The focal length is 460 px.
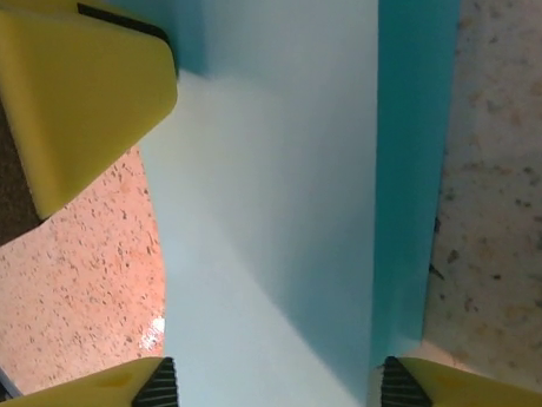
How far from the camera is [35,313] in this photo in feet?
0.884

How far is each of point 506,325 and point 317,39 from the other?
0.068 metres

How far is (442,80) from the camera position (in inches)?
3.36

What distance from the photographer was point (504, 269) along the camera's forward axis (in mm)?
87

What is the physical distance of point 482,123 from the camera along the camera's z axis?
3.29 inches

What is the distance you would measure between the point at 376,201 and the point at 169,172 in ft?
0.250

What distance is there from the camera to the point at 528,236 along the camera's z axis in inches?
3.28

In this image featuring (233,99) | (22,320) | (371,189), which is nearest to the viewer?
(371,189)

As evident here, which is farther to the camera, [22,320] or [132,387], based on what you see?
[22,320]

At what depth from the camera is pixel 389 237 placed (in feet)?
0.311

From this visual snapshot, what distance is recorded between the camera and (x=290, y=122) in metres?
0.103

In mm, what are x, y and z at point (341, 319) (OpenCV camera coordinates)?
(17, 28, 111)

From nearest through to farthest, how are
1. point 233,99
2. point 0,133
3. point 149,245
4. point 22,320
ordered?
point 0,133
point 233,99
point 149,245
point 22,320

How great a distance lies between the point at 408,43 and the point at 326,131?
0.92 inches

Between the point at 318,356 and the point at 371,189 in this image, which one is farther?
the point at 318,356

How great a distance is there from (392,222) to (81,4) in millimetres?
84

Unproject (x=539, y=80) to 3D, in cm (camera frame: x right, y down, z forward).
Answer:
(4.5, -2.0, 7.6)

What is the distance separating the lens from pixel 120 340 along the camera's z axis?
20.4cm

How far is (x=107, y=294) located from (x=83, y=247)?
24 mm

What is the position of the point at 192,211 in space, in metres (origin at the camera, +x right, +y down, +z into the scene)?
(-0.024, 0.003, 0.143)

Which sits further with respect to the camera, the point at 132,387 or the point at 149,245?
the point at 149,245

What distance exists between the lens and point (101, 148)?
8.7 centimetres

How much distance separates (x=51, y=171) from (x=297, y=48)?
0.054 m
